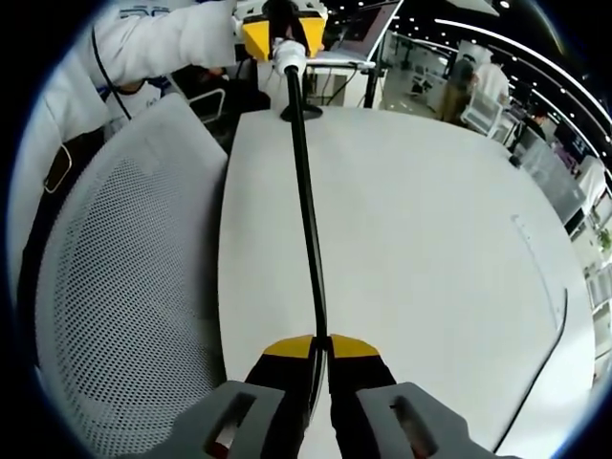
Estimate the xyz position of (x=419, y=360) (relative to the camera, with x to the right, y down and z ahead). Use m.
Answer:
(0.106, 0.124, 0.158)

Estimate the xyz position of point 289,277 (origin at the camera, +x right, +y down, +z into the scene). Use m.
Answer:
(-0.026, 0.040, 0.204)

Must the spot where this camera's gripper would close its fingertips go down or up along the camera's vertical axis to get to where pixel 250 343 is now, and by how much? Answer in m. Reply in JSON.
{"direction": "down", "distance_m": 0.036}

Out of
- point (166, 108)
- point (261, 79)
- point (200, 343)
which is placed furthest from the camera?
point (261, 79)

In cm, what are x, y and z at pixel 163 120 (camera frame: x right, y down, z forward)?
(-20.9, -16.3, 18.3)

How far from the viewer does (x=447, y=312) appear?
0.613 feet

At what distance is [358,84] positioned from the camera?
141.3cm

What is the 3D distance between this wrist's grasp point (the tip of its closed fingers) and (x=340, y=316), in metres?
0.064

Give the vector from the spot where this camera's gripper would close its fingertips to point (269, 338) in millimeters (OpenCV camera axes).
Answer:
(-46, 31, 43)

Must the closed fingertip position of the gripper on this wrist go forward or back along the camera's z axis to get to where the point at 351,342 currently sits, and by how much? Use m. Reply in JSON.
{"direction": "back", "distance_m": 0.034}

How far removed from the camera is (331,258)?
220 millimetres

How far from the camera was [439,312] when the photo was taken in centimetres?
18.7

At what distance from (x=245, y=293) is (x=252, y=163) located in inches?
8.58

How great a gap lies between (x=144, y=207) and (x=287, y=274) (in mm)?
178

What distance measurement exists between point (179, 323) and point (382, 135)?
488 mm

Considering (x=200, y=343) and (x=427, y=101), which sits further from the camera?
(x=427, y=101)

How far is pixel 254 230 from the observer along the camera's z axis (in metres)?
0.234

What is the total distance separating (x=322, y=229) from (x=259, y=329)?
0.133 metres

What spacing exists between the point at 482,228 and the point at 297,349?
35.7 cm

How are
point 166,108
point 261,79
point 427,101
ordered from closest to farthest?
point 166,108, point 261,79, point 427,101

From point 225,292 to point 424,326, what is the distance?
0.213 meters

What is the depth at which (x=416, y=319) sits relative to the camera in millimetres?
183

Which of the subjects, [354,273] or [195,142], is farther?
[195,142]

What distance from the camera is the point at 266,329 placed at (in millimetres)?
173

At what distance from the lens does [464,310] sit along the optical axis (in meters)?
0.187

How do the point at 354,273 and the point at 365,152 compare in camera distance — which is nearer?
the point at 354,273

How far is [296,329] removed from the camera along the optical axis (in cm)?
17.5
